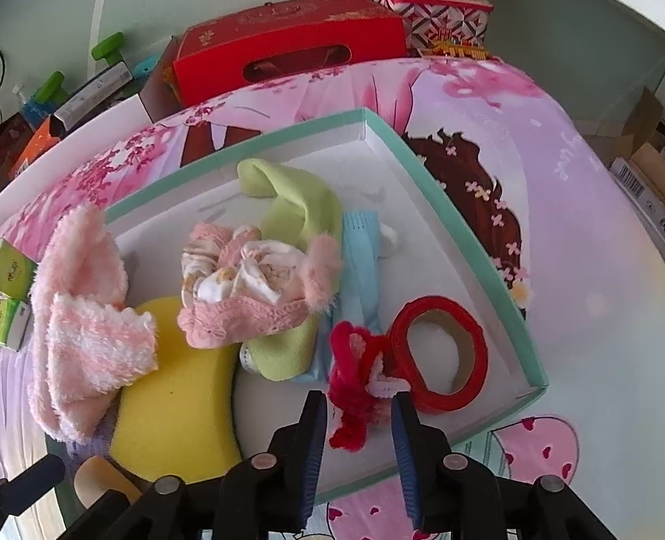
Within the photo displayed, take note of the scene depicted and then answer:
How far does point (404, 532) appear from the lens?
11.7 centimetres

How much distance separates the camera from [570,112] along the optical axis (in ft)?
2.891

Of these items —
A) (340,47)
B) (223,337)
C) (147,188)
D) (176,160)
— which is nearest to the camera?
(223,337)

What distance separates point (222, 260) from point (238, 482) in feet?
0.314

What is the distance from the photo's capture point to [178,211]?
23.7 cm

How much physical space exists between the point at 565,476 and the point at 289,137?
29.3cm

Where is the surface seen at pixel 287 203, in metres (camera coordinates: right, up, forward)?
(-0.023, 0.034, 0.162)

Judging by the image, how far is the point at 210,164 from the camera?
0.229 meters

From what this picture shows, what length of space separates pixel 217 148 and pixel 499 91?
11.97 inches

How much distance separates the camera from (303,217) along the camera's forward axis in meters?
0.153

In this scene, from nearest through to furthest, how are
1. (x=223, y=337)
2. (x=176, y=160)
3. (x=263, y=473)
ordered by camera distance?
(x=263, y=473)
(x=223, y=337)
(x=176, y=160)

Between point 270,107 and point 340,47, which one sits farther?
point 340,47

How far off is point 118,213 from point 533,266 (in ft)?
1.020

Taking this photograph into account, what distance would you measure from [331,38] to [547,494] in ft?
1.679

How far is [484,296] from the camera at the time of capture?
0.164 meters

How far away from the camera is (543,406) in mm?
139

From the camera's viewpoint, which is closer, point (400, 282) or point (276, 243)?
point (276, 243)

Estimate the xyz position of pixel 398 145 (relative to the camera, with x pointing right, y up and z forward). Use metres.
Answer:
(0.045, 0.089, 0.214)

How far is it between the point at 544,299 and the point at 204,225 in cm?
20.5

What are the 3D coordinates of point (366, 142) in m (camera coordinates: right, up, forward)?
(0.026, 0.105, 0.251)

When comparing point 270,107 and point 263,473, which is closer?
point 263,473

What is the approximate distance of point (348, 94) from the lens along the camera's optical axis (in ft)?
0.971

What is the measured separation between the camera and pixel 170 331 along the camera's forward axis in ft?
0.486
